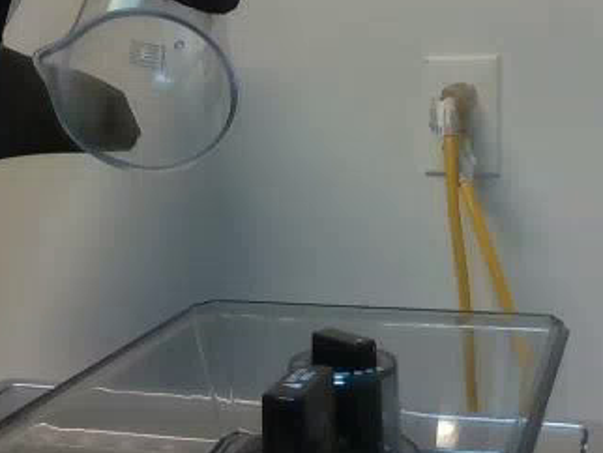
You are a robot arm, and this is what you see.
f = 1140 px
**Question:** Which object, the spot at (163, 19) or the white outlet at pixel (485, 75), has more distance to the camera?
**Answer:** white outlet at pixel (485, 75)

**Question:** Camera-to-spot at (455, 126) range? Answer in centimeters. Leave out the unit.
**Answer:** 114

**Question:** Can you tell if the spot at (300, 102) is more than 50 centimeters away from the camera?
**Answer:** Yes.

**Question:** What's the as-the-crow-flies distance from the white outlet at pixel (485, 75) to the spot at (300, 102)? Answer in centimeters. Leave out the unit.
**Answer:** 20

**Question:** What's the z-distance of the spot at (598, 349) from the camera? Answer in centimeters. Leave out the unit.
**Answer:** 119

